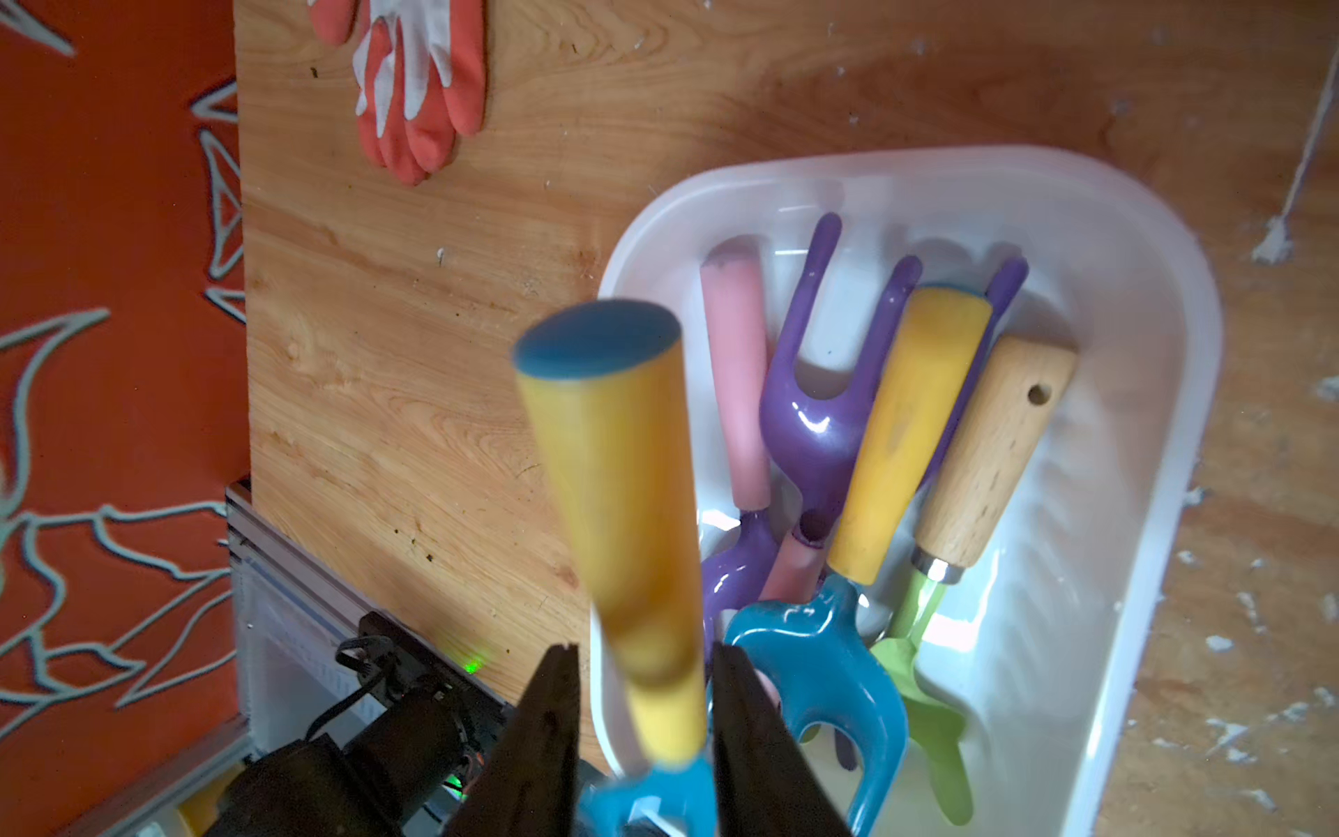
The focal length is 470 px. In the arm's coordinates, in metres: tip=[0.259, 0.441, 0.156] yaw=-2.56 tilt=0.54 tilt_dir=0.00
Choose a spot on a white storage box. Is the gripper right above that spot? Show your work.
White storage box: at (1034, 637)
Spot straight below the gripper: (787, 486)
Error right in the picture ≈ 0.093 m
Error up in the picture ≈ -0.042 m
Picture right, in the arm's axes = (cos(yaw), sin(yaw)) = (cos(-2.56), sin(-2.56)) = (-0.836, -0.549)
Picture up, in the arm's axes = (-sin(yaw), cos(yaw)) = (0.549, -0.836)
Move = error right * picture right + error up * picture up = 0.093 * (-0.836, -0.549) + (-0.042) * (0.549, -0.836) = (-0.101, -0.016) m
Target = tip + move = (0.259, 0.441) + (-0.101, -0.016) = (0.158, 0.425) m
Length of the move = sqrt((-0.101)^2 + (-0.016)^2) = 0.102 m
Lined up (within 0.02 m)? 0.102 >= 0.02, so no
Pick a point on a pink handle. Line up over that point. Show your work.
Pink handle: at (732, 271)
Spot straight below the gripper: (787, 486)
Error right in the picture ≈ -0.023 m
Error up in the picture ≈ 0.085 m
Picture right, in the arm's axes = (cos(yaw), sin(yaw)) = (cos(-2.56), sin(-2.56)) = (-0.836, -0.549)
Picture up, in the arm's axes = (-sin(yaw), cos(yaw)) = (0.549, -0.836)
Move = error right * picture right + error up * picture up = -0.023 * (-0.836, -0.549) + 0.085 * (0.549, -0.836) = (0.066, -0.058) m
Target = tip + move = (0.259, 0.441) + (0.066, -0.058) = (0.325, 0.383) m
Length of the move = sqrt(0.066^2 + (-0.058)^2) = 0.088 m
Lined up before the move (within 0.02 m)? 0.088 >= 0.02, so no
